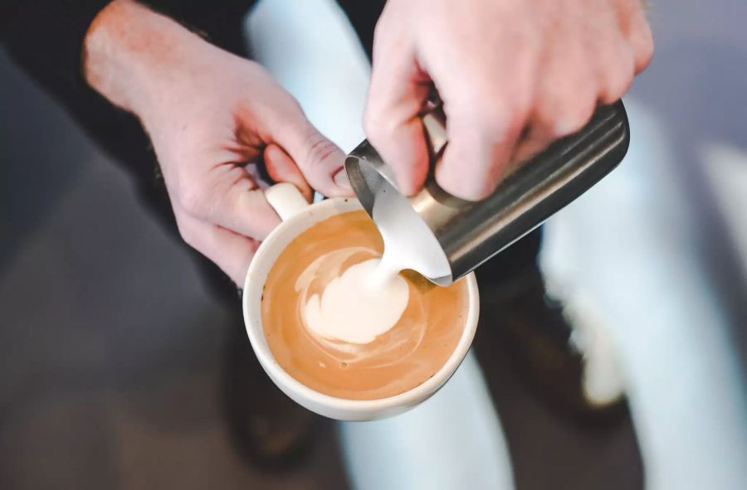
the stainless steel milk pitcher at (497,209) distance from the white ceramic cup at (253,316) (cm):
12.5
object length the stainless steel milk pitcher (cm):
9.7
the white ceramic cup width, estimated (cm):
10.1
